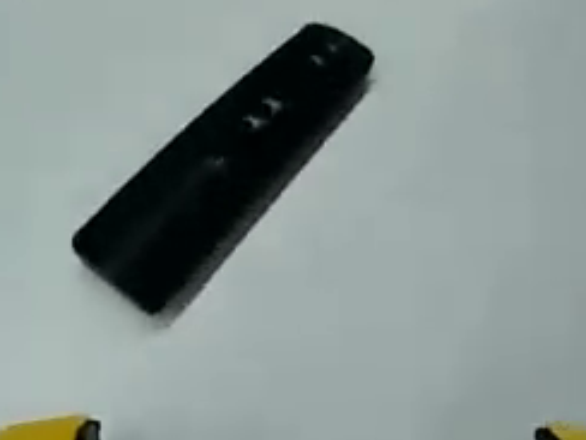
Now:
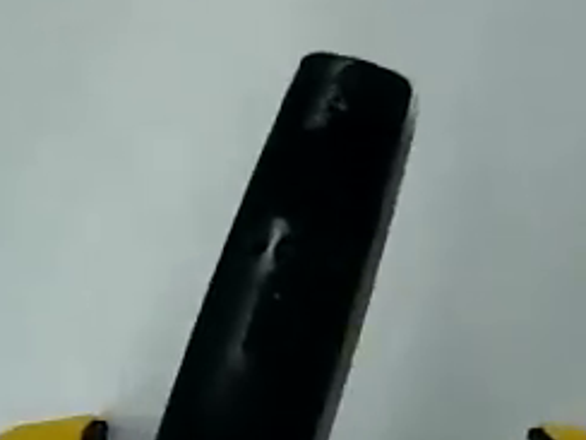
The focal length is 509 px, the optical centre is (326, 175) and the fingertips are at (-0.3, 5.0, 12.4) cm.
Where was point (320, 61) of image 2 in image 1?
[321, 29]
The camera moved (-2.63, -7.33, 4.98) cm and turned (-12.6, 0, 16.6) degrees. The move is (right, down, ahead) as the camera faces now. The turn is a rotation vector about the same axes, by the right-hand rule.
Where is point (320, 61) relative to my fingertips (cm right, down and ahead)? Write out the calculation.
Match in image 1: (321, 29)
Lens distortion: small
Corrected for the turn = (321, 29) rotated by (12.6, 0, -16.6) degrees = (258, -92)
Shift in y = -92 − 61 = -153 px
Pixels from centre = -92 − 175 = -267 px
Depth = (focal length × move down − pixels from centre × move ahead) ÷ shift = (509 × (-7.33) − (-267) × 4.98) ÷ (-153) = (-3730.97 − (-1329.66)) ÷ (-153) = -2401.31 ÷ (-153) = 15.7 cm
Right of the camera = (x − centre x) × depth ÷ focal length = (320 − 326) × 15.7 ÷ 509 = -0.2 cm
Down from the camera = (y − centre y) × depth ÷ focal length = (61 − 175) × 15.7 ÷ 509 = -3.5 cm
From the fingertips = (right, down, depth) − fingertips = (-0.2, -3.5, 15.7) − (-0.3, 5.0, 12.4) = (0.1, -8.5, 3.3) cm
Would closing now pinch that exact spot? no
